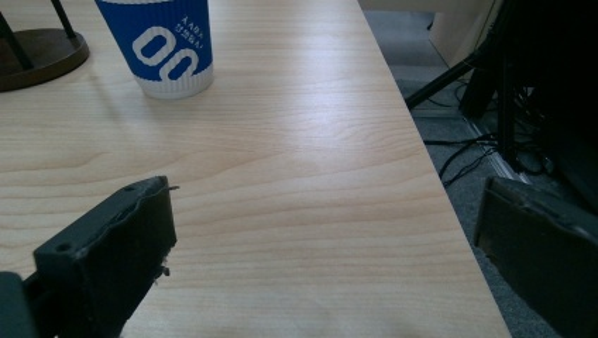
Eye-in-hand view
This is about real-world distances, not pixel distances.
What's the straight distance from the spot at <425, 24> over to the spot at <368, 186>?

97.1 inches

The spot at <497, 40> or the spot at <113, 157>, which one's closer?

The spot at <113, 157>

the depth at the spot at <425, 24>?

87.1 inches

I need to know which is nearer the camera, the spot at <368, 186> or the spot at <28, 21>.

The spot at <368, 186>

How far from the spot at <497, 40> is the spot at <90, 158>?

52.0 inches

